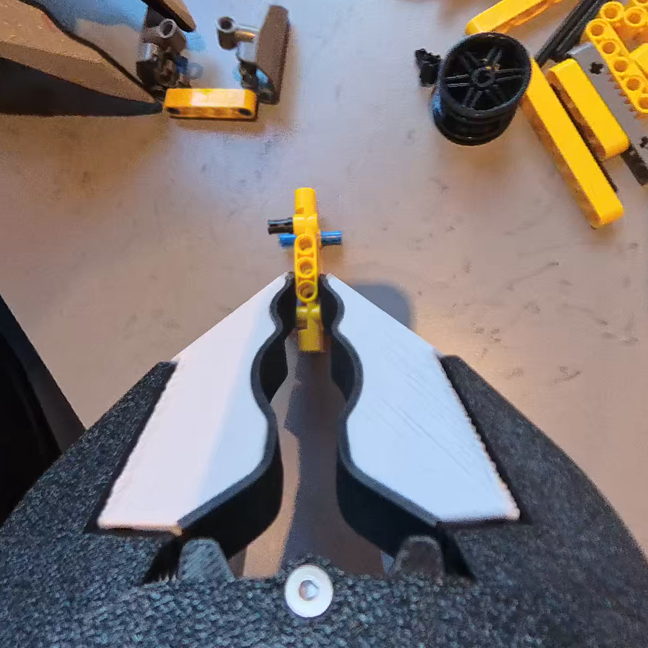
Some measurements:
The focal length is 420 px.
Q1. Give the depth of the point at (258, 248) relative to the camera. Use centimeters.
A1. Close to 17.1 cm.

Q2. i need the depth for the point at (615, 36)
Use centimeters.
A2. I'd estimate 15.1 cm.

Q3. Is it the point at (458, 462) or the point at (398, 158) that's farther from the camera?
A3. It's the point at (398, 158).

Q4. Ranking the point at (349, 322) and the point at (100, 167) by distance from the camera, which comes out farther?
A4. The farther one is the point at (100, 167).

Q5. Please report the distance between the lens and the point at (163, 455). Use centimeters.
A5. Around 7.3 cm.

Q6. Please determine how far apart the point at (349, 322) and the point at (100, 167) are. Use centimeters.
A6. Somewhere around 14.7 cm.

